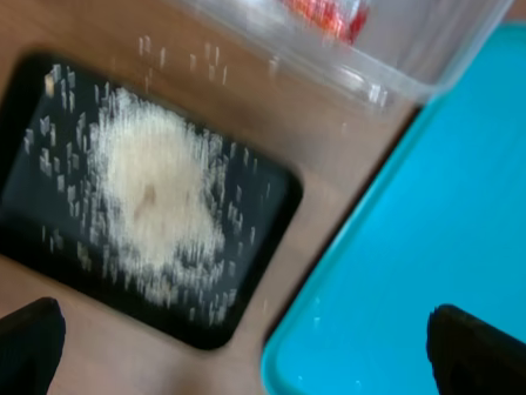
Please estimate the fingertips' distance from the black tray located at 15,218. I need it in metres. About 0.358 m
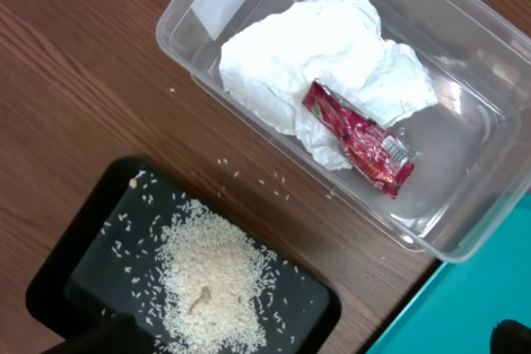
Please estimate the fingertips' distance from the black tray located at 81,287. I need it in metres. About 0.395 m
